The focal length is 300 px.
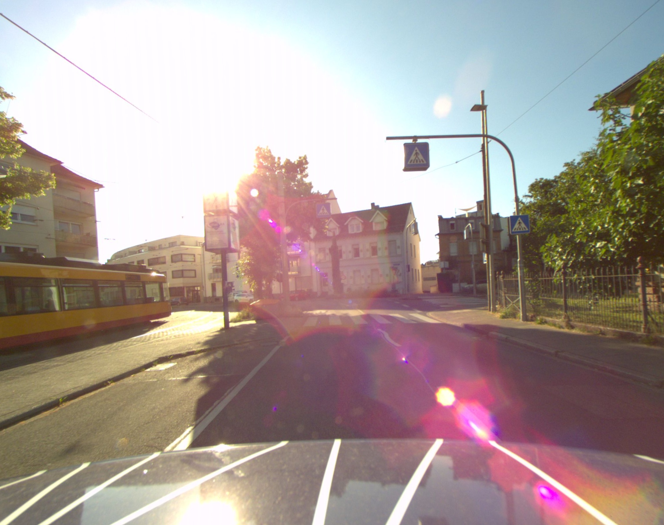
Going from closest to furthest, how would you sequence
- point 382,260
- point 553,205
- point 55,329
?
point 55,329
point 553,205
point 382,260

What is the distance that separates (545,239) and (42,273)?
18135 mm

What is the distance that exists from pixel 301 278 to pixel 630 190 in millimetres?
41148

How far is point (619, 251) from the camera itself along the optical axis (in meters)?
6.32

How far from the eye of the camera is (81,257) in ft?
98.8

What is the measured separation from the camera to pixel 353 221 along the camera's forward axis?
140 ft

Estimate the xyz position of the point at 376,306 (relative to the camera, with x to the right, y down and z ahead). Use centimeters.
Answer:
(309, 308, 2042)

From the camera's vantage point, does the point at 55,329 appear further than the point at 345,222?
No

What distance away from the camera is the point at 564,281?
7.78 metres

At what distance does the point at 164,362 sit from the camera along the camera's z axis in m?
7.00

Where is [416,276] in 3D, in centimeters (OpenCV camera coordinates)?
(1294, 226, 4570)

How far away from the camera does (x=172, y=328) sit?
1602 cm

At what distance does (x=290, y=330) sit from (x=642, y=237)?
33.0ft

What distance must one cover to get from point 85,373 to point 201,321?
41.5 ft

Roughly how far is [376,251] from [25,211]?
35909 mm

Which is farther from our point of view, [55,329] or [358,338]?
[55,329]

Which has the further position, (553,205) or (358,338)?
(553,205)

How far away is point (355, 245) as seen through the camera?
42275 mm

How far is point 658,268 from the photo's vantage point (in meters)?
7.58

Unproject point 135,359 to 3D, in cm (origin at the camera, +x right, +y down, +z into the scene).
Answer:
(-491, 245, 746)

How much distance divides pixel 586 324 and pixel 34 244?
3476 cm

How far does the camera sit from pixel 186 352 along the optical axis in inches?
313

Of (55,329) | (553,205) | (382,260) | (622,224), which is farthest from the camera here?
(382,260)
